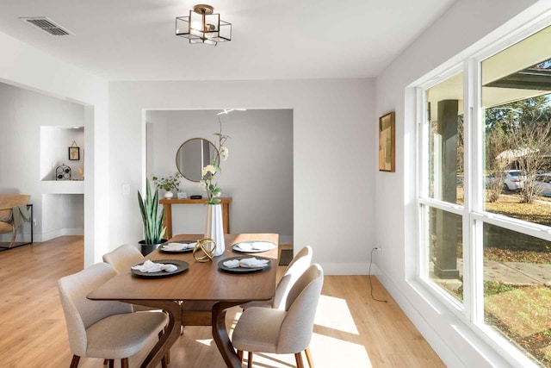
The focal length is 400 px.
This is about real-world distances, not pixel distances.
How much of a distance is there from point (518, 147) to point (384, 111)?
242 cm

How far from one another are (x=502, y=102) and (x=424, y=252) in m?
1.65

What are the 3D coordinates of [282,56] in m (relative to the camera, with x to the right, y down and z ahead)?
(0.07, -1.23, 3.83)

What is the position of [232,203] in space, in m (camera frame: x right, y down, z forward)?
(-0.73, 0.34, 6.85)

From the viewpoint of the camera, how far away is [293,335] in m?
2.00

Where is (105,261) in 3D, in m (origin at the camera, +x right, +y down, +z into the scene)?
(-1.15, 0.53, 2.71)

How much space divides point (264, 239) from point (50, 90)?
8.36 ft

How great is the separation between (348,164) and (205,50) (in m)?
2.20

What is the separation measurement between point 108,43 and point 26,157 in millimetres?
4709

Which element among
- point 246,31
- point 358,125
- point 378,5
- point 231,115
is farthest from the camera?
point 231,115

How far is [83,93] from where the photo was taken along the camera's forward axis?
4.39 metres

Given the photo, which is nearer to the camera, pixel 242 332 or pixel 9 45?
pixel 242 332

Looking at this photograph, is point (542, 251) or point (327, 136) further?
point (327, 136)

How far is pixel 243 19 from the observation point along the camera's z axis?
2.85 m

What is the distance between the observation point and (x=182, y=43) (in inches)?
135

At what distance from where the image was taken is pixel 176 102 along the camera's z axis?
491 centimetres

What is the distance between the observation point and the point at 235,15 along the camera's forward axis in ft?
9.12

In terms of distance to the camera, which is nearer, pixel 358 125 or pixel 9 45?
pixel 9 45

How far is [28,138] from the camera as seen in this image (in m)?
7.01

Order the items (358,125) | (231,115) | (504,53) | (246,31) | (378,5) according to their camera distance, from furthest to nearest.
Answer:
(231,115), (358,125), (246,31), (378,5), (504,53)

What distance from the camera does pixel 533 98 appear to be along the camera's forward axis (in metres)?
1.94

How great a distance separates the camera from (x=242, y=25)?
9.74 ft

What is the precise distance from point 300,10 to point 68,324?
2.33 metres
